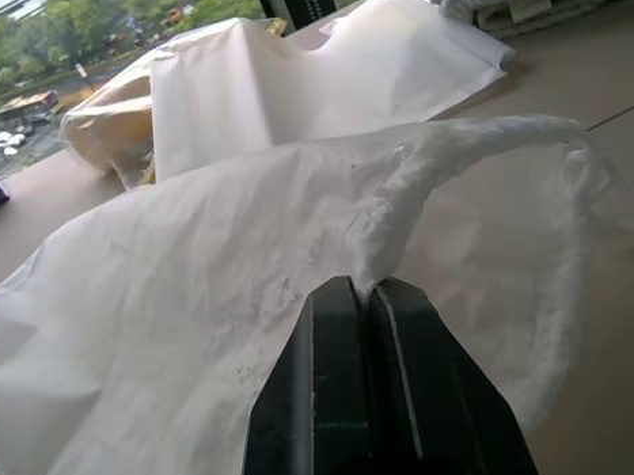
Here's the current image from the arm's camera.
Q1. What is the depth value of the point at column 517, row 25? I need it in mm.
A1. The point at column 517, row 25 sits about 373 millimetres away.

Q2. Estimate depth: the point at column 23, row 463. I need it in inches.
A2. About 7.2 inches from the camera.

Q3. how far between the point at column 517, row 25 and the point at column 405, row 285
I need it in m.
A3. Around 0.347 metres.

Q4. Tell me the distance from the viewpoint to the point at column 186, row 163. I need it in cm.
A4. About 35.9 centimetres from the camera.

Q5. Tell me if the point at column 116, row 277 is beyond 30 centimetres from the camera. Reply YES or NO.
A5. NO

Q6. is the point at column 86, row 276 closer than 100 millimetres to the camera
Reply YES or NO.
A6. NO

